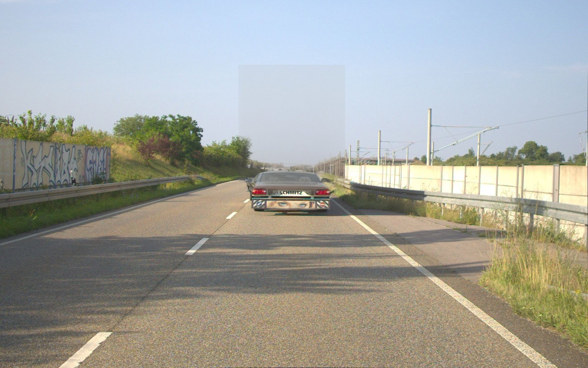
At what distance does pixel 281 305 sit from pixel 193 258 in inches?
201

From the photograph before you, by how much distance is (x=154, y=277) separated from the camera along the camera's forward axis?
529 inches

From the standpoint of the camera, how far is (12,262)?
1537 centimetres

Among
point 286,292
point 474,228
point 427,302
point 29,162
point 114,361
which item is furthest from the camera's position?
point 29,162

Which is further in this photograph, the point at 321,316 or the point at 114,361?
the point at 321,316

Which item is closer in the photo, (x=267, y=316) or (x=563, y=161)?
(x=267, y=316)

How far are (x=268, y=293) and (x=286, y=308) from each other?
1285 mm

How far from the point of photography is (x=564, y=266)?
11287mm

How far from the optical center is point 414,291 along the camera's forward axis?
1230 centimetres

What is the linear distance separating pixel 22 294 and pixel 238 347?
417cm

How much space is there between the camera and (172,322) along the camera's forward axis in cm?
988

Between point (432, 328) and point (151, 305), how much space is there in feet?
10.1

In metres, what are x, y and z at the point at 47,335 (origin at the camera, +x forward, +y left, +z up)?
(9.04, 2.11, -1.33)

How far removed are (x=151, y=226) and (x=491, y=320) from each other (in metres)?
14.4

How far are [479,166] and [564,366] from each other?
2273 inches

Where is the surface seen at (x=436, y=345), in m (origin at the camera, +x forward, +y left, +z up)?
(8.77, -1.21, -1.37)

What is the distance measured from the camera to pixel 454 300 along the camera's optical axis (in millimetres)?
11565

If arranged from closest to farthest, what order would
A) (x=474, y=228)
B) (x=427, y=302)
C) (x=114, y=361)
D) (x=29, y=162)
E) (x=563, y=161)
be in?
1. (x=114, y=361)
2. (x=427, y=302)
3. (x=474, y=228)
4. (x=29, y=162)
5. (x=563, y=161)

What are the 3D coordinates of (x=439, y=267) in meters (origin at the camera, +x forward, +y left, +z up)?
(14.82, -2.09, -1.23)

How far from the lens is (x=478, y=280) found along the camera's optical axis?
13.5m

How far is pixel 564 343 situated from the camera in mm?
8882

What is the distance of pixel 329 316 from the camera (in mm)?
10297

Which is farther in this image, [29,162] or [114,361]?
[29,162]
